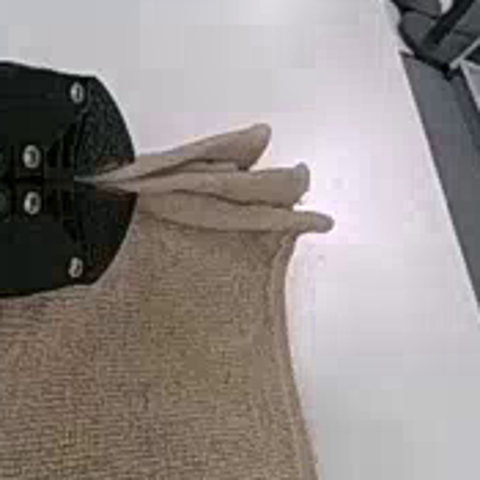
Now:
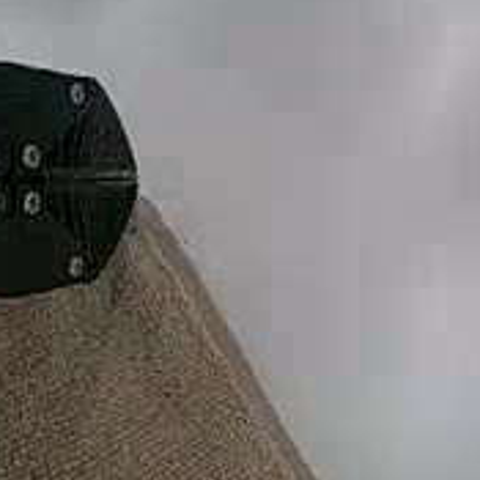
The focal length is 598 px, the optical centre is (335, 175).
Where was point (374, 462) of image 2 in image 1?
[223, 115]
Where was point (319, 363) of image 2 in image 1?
[179, 70]
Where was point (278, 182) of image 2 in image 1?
out of view
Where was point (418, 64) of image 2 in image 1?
out of view
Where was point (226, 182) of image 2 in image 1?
out of view
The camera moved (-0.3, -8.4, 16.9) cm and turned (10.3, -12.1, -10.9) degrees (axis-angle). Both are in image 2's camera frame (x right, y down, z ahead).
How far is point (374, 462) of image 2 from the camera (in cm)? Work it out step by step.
In image 1: (223, 115)
Lens distortion: small
Corrected for the turn = (223, 115) rotated by (-10.3, 12.1, 10.9) degrees = (353, 215)
Disparity in y = 215 - 462 = -247 px
Pixels from centre = 215 - 175 = 40 px
Depth = (focal length · move down - pixels from centre · move ahead) / disparity = (598 · (-8.4) - 40 · 16.9) / (-247) = (-5023.2 - 676) / (-247) = -5699.2 / (-247) = 23.1 cm
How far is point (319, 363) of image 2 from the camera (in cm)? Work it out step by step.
In image 1: (179, 70)
Lens distortion: small
Corrected for the turn = (179, 70) rotated by (-10.3, 12.1, 10.9) degrees = (321, 165)
Disparity in y = 165 - 363 = -198 px
Pixels from centre = 165 - 175 = -10 px
Depth = (focal length · move down - pixels from centre · move ahead) / disparity = (598 · (-8.4) - (-10) · 16.9) / (-198) = (-5023.2 - (-169)) / (-198) = -4854.2 / (-198) = 24.5 cm
